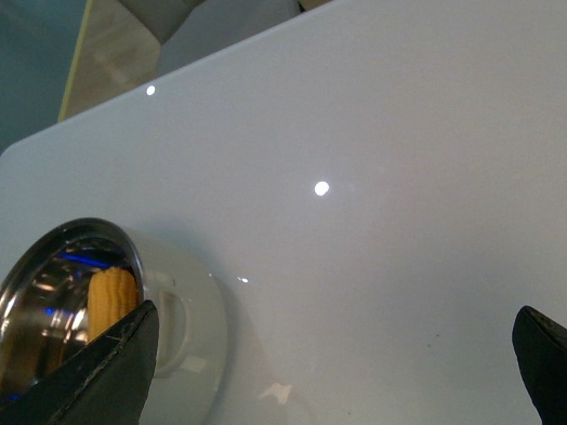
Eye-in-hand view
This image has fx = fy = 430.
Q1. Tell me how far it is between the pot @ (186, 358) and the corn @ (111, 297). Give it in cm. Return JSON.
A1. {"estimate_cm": 12.9}

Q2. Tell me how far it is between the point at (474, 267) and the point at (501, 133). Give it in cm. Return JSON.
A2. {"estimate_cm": 14.2}

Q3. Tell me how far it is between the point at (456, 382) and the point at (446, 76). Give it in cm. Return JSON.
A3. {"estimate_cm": 32.4}

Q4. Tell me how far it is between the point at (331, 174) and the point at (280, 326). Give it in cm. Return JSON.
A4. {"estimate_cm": 17.9}

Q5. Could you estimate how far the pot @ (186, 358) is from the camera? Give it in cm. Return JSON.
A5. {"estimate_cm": 37.3}

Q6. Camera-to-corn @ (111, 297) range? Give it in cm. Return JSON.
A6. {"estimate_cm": 45.1}

